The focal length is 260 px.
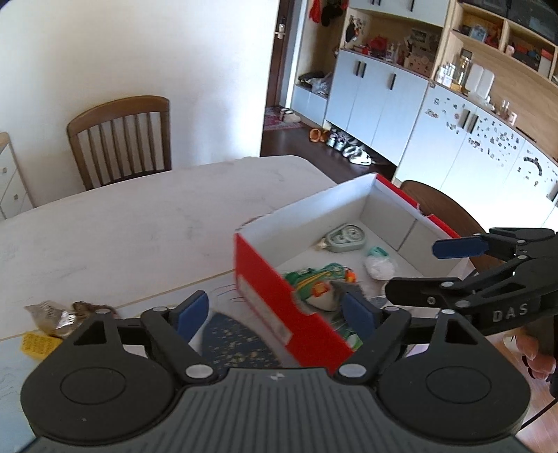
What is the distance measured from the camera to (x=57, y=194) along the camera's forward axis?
36.08 inches

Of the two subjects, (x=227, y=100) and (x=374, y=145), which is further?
(x=374, y=145)

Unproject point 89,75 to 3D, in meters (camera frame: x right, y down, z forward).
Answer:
(-0.750, -0.631, 0.703)

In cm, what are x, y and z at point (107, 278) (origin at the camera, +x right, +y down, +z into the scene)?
(-24.9, 6.8, 32.6)

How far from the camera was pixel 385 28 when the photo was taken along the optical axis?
1.773 meters

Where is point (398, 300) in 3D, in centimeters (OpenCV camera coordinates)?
(8.4, 4.7, 16.0)

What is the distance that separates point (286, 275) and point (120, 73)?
3.455ft

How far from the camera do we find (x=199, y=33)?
838 mm

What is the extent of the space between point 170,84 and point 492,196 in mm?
2021

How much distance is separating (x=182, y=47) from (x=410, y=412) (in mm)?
1227

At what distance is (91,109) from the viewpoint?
0.741 meters

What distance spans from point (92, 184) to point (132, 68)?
52.6cm

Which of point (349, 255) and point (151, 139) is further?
point (151, 139)

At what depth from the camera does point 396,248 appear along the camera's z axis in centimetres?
43.8

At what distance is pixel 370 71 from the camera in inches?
72.25

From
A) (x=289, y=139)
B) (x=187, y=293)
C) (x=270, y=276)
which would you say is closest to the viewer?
(x=270, y=276)

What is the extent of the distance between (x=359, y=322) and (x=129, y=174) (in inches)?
47.71

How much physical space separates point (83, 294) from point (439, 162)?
2086 millimetres

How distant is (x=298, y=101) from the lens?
279.9cm

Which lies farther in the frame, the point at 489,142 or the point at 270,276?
the point at 489,142

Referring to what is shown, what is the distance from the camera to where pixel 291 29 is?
230.1 cm

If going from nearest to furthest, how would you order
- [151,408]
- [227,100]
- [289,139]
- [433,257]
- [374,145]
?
[151,408], [433,257], [227,100], [374,145], [289,139]

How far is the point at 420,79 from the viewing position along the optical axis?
148.7 cm
